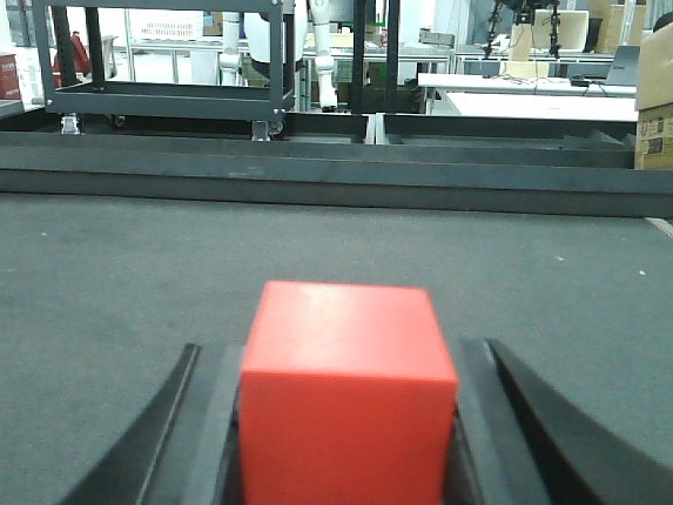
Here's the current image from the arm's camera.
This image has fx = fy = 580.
the magnetic block @ (347, 402) distance from viewpoint (inches) = 3.5
foreground pick, the dark grey mat @ (136, 278) vs point (74, 443) = point (74, 443)
sensor-to-point (8, 311) distance (inches) = 24.3
distance from camera to point (515, 255) (inches) = 30.5
point (660, 294)-point (578, 107) closer to camera = point (660, 294)
point (108, 432) z distance from camera (inches) = 18.0
the dark grey mat @ (136, 278) to point (660, 294) straight line (inches) = 23.9
